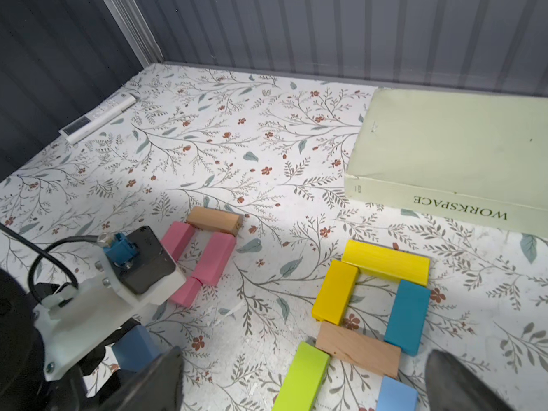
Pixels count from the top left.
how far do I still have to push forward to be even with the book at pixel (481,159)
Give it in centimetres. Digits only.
25.1

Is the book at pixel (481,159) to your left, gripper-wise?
no

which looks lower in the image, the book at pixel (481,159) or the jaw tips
the jaw tips

